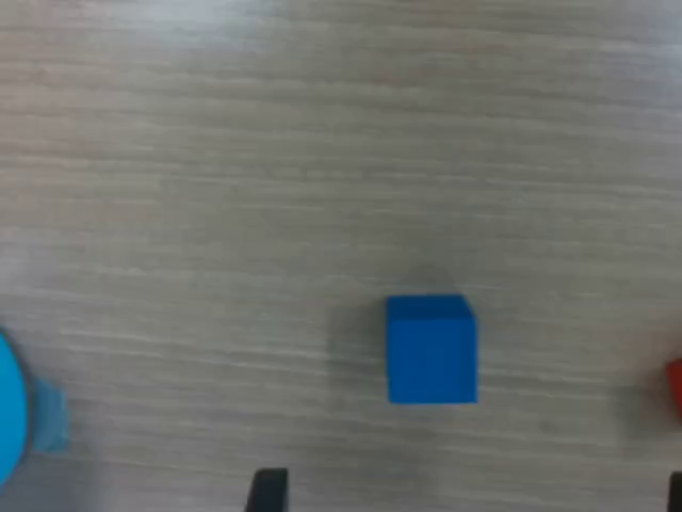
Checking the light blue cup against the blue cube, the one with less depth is the blue cube.
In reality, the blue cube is 0.025 meters wide.
